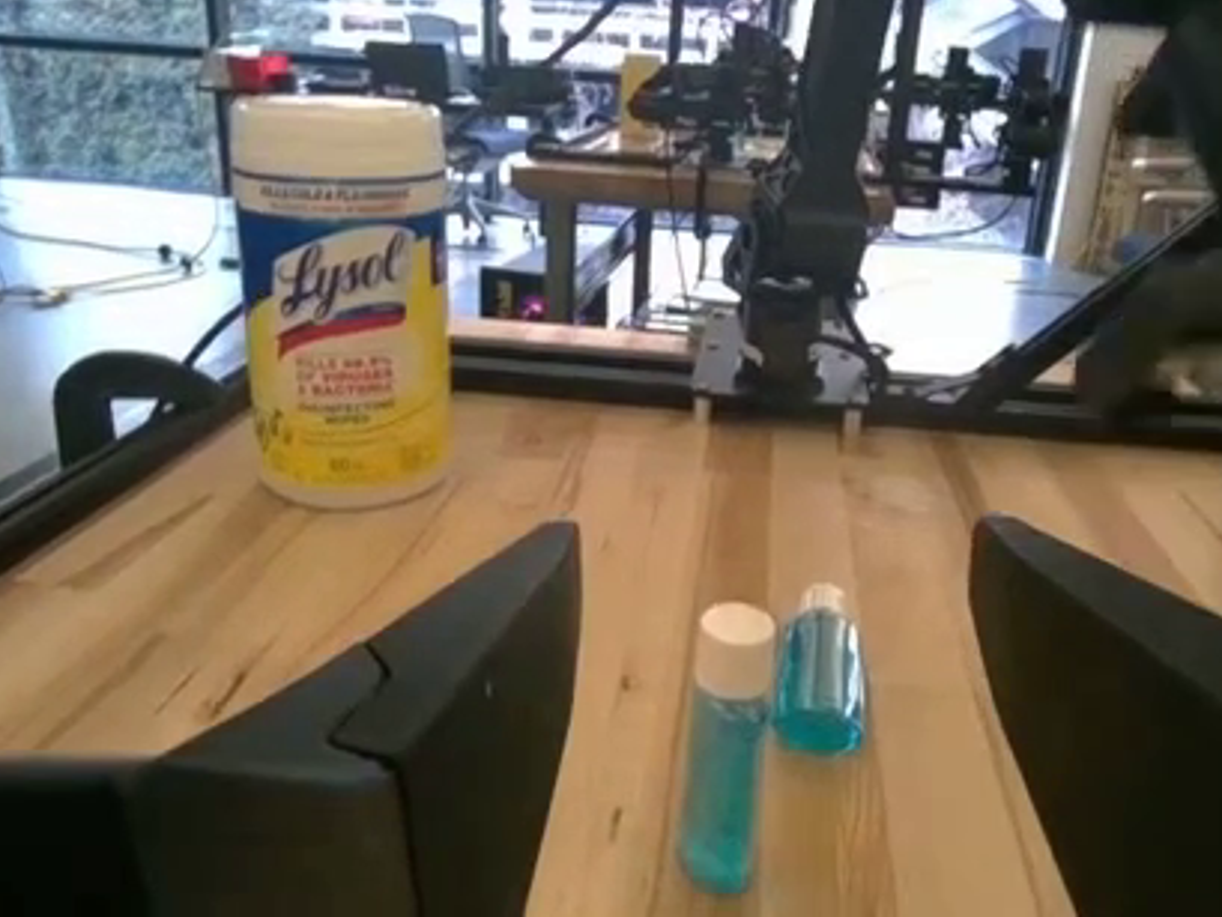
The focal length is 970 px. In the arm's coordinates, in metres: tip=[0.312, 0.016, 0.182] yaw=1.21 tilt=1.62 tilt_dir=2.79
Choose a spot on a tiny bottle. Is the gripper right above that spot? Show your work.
Tiny bottle: at (736, 628)
Going straight down, the gripper lands: below the picture
Offset right in the picture ~ 0.007 m
Offset up in the picture ~ 0.152 m
Picture right, in the arm's axes = (cos(yaw), sin(yaw)) = (cos(1.21), sin(1.21)) = (0.353, 0.936)
Picture up, in the arm's axes = (-sin(yaw), cos(yaw)) = (-0.936, 0.353)
Move = offset right * picture right + offset up * picture up = 0.007 * (0.353, 0.936) + 0.152 * (-0.936, 0.353) = (-0.140, 0.060) m
Target = tip + move = (0.312, 0.016) + (-0.140, 0.060) = (0.172, 0.076) m
Length of the move = sqrt((-0.140)**2 + 0.060**2) = 0.152 m
Lined up (within 0.02 m)? 0.152 >= 0.02, so no
